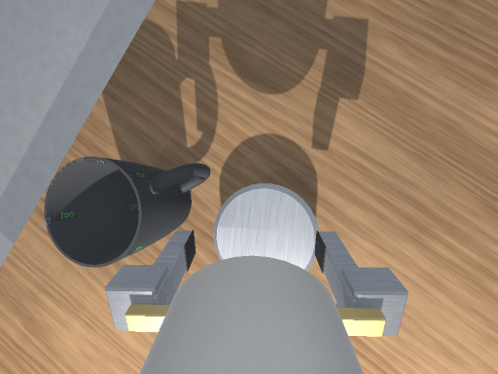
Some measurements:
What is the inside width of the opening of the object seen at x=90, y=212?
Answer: Approximately 6.7 cm.
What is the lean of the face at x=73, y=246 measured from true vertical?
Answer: Approximately 0°.
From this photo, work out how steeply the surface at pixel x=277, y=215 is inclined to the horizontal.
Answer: Approximately 0°.
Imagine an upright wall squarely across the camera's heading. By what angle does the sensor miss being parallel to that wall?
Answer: Approximately 80°.
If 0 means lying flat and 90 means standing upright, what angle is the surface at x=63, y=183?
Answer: Approximately 90°.
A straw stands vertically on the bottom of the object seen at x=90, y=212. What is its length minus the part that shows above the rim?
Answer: Approximately 8.5 cm.
